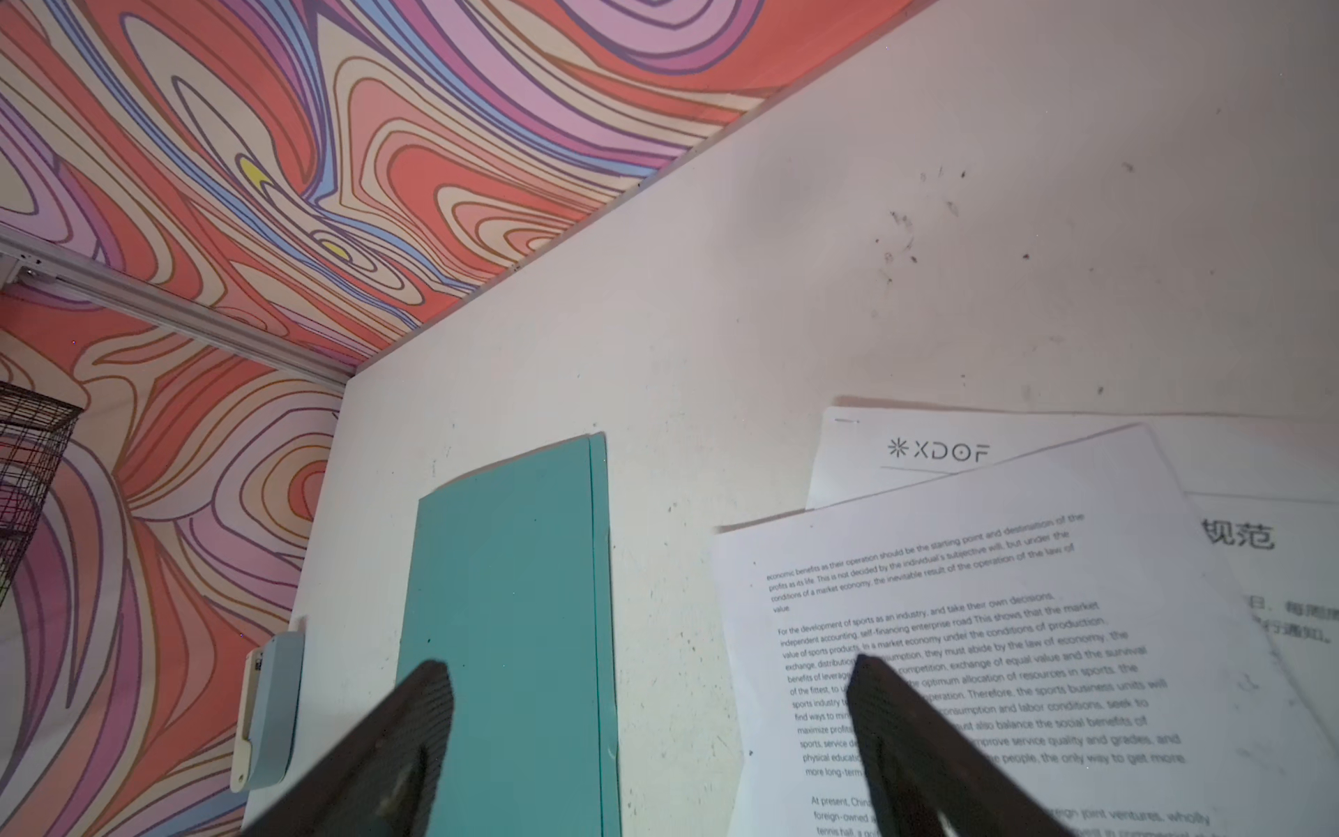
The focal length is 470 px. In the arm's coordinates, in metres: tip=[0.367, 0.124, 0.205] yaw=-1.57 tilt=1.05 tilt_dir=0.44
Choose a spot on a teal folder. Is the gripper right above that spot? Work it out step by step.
Teal folder: pixel (509, 612)
Spot straight below the gripper: (864, 664)
Offset right in the image ≈ -0.274 m
Offset up in the image ≈ 0.036 m
Image right, in the arm's axes = (cos(yaw), sin(yaw)) = (cos(-1.57), sin(-1.57)) = (0.001, -1.000)
Image up, in the arm's axes = (-sin(yaw), cos(yaw)) = (1.000, 0.001)
Move = offset right · image right + offset up · image up = -0.274 · (0.001, -1.000) + 0.036 · (1.000, 0.001) = (0.036, 0.274) m
New position = tip + move = (0.367, 0.124) + (0.036, 0.274) = (0.403, 0.398) m
Distance to move = √(0.036² + 0.274²) = 0.276 m
Lined up (within 0.02 m)? 0.276 ≥ 0.02, so no
